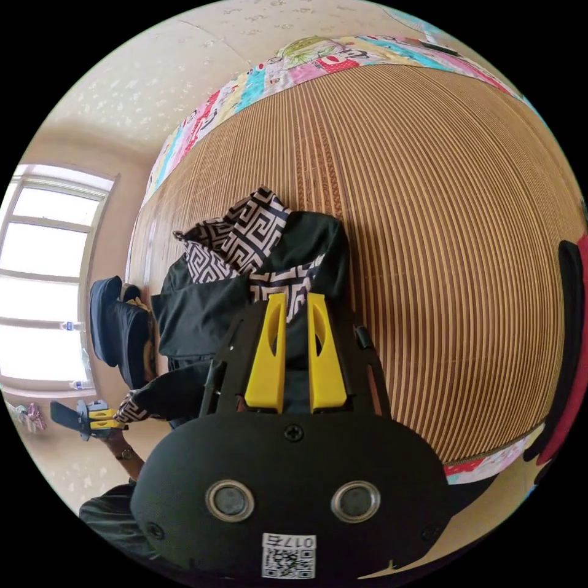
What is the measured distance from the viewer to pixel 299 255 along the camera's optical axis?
8.64 inches

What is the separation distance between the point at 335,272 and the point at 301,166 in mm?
206

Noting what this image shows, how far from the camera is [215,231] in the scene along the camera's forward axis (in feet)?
0.98

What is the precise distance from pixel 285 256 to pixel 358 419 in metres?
0.21

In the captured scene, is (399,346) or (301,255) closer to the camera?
(399,346)

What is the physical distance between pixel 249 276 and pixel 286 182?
17.2 centimetres

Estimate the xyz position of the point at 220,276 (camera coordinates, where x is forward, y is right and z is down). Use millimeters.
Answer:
(281, -128, -32)

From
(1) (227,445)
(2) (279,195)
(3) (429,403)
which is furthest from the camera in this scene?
(2) (279,195)

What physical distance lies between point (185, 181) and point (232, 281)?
0.52 meters

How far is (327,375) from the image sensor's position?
0.07 m

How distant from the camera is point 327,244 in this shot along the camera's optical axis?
7.85 inches

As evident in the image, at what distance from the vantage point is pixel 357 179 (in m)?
0.20

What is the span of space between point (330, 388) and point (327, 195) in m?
0.24

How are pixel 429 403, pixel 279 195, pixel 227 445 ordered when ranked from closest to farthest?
pixel 227 445 < pixel 429 403 < pixel 279 195

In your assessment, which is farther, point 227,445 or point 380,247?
point 380,247

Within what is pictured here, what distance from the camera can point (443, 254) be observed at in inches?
5.71

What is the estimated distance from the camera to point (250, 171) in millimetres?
298

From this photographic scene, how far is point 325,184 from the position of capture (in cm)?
22.2

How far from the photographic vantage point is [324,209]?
0.722ft

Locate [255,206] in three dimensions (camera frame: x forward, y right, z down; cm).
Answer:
(25.2, -6.2, -14.1)

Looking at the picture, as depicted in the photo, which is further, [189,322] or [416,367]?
[189,322]

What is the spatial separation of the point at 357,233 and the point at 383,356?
14.8 cm

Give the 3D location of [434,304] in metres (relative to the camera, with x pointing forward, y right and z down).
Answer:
(0.148, 0.151, 0.010)
